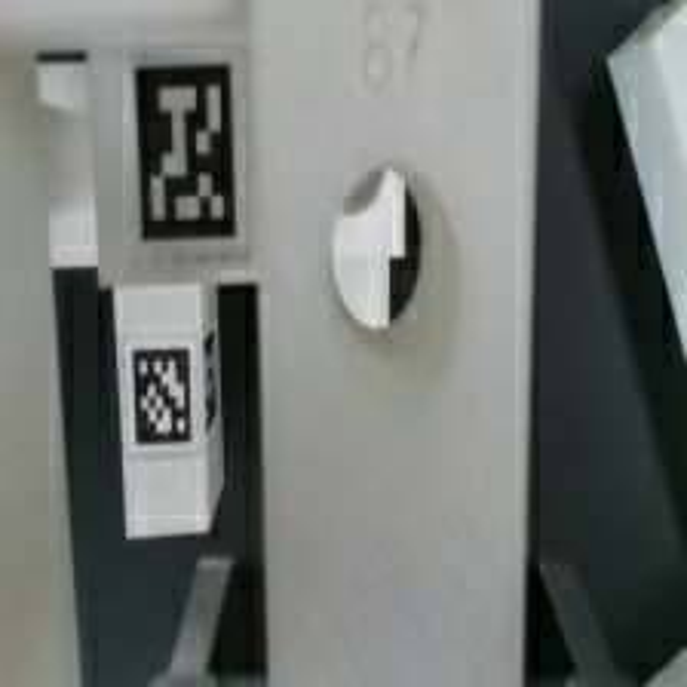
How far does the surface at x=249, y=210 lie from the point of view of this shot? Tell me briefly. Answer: 11.3 centimeters from the camera.
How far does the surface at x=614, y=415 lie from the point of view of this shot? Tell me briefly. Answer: 21.3 centimeters from the camera.
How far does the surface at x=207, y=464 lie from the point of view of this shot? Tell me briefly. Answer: 19.5 centimeters from the camera.
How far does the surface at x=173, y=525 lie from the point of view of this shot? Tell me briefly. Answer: 19.4 centimeters from the camera.
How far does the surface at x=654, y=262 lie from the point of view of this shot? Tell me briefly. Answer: 20.7 centimeters from the camera.
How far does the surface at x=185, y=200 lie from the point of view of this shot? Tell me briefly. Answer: 11.2 centimeters from the camera.
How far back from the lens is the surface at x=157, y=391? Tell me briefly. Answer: 19.0 centimeters from the camera.
